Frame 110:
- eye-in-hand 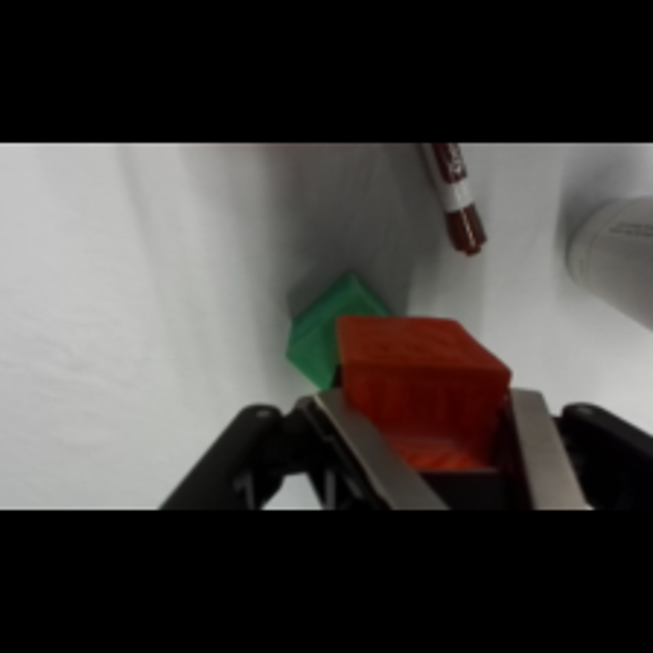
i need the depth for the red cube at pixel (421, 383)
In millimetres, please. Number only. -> 110
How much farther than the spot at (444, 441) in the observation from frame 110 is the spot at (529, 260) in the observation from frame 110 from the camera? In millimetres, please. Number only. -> 112
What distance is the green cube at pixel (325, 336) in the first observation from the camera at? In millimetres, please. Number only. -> 191
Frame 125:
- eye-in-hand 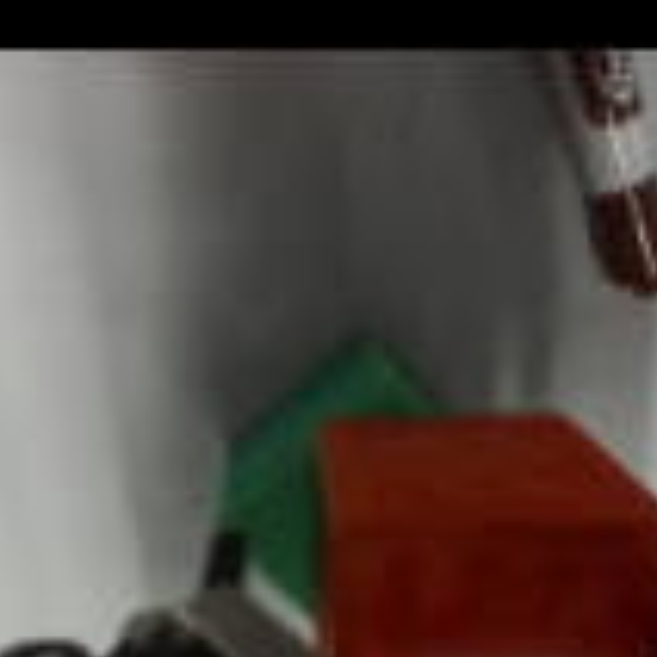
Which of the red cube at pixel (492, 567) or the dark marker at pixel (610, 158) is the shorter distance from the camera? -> red cube
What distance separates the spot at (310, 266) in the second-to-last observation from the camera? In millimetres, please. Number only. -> 226
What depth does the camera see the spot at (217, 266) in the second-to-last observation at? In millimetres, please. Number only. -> 225
